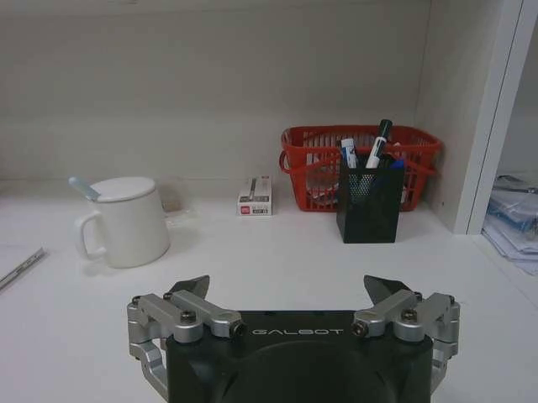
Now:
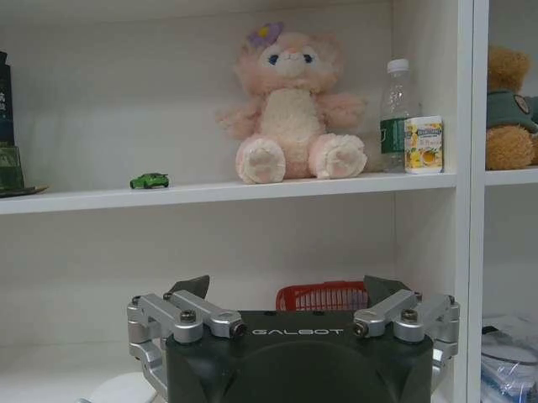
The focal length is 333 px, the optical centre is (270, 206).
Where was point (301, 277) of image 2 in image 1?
[311, 119]
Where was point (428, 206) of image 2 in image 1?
[468, 12]
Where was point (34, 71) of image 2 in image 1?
out of view
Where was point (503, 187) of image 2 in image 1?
out of view
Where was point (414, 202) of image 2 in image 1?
[452, 18]
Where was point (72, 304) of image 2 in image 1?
[78, 139]
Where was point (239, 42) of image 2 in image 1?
out of view
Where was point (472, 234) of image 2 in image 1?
[519, 31]
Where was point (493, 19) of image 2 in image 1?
out of view
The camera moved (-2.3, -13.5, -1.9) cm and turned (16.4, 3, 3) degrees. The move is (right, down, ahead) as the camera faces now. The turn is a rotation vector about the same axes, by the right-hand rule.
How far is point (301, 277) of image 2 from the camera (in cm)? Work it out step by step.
In image 1: (311, 119)
Lens distortion: small
Without the rotation = (311, 119) rotated by (-16.4, -3, -3) degrees = (290, 215)
Parallax in y = 215 - 277 = -62 px
Pixels from centre = 215 - 206 = 9 px
Depth = (focal length * move down - pixels from centre * move ahead) / parallax = (333 * (-13.5) - 9 * (-1.9)) / (-62) = (-4495.5 - (-17.1)) / (-62) = -4478.4 / (-62) = 72.2 cm
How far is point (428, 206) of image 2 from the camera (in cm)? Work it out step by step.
In image 1: (468, 12)
Lens distortion: small
Without the rotation = (468, 12) rotated by (-16.4, -3, -3) degrees = (418, 119)
Parallax in y = 119 - 206 = -87 px
Pixels from centre = 119 - 206 = -87 px
Depth = (focal length * move down - pixels from centre * move ahead) / parallax = (333 * (-13.5) - (-87) * (-1.9)) / (-87) = (-4495.5 - 165.3) / (-87) = -4660.8 / (-87) = 53.6 cm
